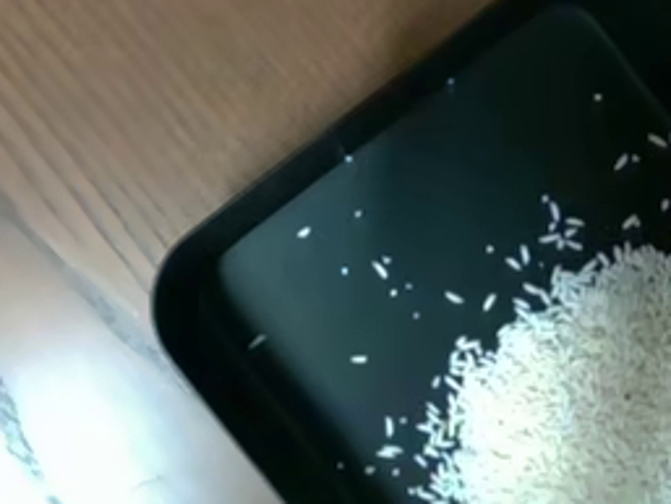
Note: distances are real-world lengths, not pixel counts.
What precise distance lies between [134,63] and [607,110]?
0.161 meters

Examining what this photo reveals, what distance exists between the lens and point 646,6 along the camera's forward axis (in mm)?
279

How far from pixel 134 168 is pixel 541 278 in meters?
0.142

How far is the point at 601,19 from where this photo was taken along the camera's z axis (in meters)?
0.284

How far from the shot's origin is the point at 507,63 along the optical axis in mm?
284

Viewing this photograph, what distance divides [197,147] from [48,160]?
0.050 metres

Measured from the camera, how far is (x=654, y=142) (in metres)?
0.288

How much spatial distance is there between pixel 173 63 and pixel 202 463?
0.134m

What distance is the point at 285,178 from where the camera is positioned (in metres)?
0.280

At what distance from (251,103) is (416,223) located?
69 mm

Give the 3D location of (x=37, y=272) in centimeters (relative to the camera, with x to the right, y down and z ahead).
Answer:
(-9.9, 0.7, 28.4)

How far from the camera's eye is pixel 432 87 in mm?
282

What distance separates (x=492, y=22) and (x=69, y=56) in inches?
5.61

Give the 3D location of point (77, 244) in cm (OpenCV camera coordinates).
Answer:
(-8.6, -0.3, 28.4)

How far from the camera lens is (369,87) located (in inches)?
11.24

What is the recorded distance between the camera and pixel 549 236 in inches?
11.33

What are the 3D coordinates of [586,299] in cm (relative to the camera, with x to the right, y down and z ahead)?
(8.5, 1.6, 28.9)

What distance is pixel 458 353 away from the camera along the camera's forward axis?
28.8cm
